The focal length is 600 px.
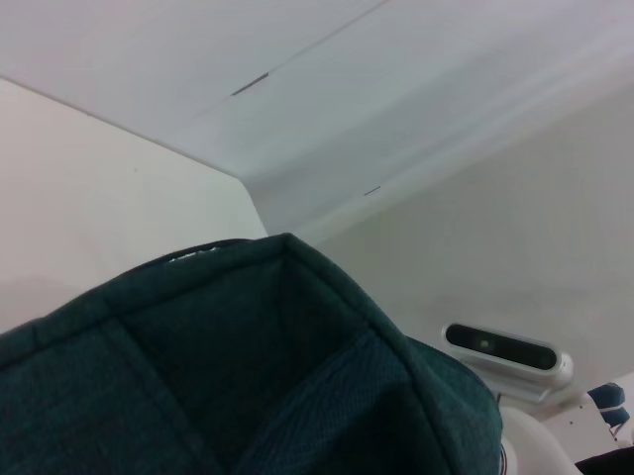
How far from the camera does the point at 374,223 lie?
1570 mm

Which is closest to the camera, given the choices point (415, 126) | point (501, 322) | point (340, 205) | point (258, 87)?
point (258, 87)

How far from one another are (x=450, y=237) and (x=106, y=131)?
3.691ft

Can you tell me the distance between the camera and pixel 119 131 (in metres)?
0.591

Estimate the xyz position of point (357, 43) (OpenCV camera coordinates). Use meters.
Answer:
(0.048, -0.207, 0.635)

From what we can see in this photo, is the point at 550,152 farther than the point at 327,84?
Yes

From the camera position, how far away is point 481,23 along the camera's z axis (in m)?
0.727

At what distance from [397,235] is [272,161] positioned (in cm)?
74.8

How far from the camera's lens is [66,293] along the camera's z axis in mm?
412

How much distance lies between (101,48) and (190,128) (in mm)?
196

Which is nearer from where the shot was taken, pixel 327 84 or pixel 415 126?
pixel 327 84

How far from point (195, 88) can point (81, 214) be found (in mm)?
182

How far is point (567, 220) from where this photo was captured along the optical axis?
1501mm

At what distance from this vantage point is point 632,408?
5.919ft

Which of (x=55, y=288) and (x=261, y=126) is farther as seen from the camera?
(x=261, y=126)

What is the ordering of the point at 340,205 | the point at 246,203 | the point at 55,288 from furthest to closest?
1. the point at 340,205
2. the point at 246,203
3. the point at 55,288

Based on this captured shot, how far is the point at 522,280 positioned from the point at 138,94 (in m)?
1.222

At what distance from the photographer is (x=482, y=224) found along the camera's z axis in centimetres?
153.1

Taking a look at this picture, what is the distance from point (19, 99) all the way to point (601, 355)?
1.480 metres

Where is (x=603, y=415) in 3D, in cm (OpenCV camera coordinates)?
(80.5, 48.3, 167.8)

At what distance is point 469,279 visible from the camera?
1547 mm

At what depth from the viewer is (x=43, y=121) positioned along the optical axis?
47.7 cm

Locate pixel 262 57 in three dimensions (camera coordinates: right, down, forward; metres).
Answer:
(-0.047, -0.175, 0.582)
